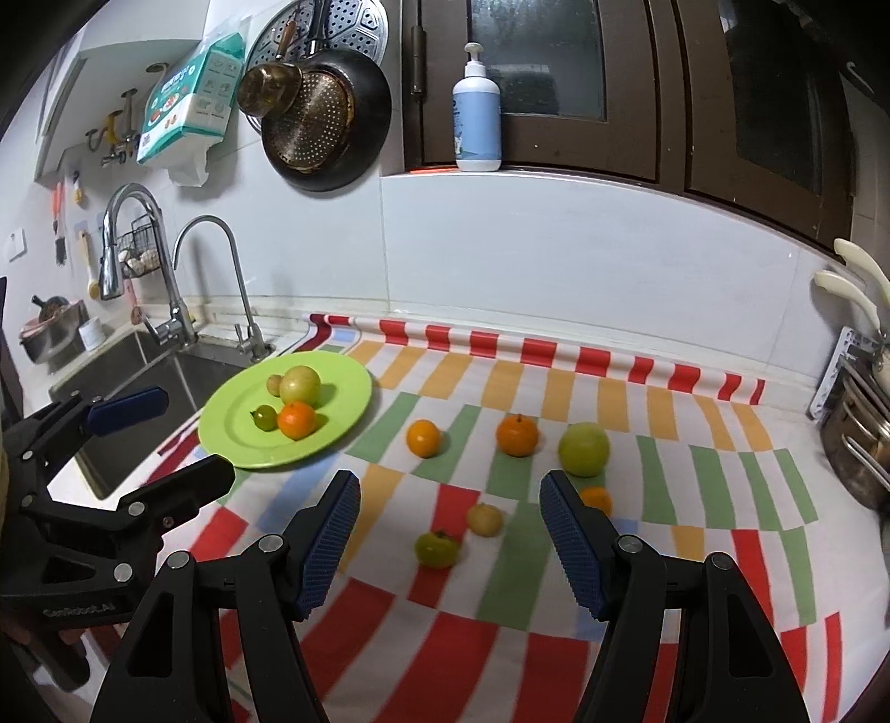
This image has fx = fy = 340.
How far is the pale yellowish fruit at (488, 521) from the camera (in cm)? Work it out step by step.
True size ~ 2.8 cm
Edge pixels: (466, 514), (502, 526)
Apparent size = sqrt((502 - 466)**2 + (526 - 514)**2) = 38 px
Depth = focal length * true size / apparent size = 340 * 2.8 / 38 = 25.1 cm
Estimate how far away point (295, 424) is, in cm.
31.3
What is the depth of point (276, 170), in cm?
40.4
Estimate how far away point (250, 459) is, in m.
0.29
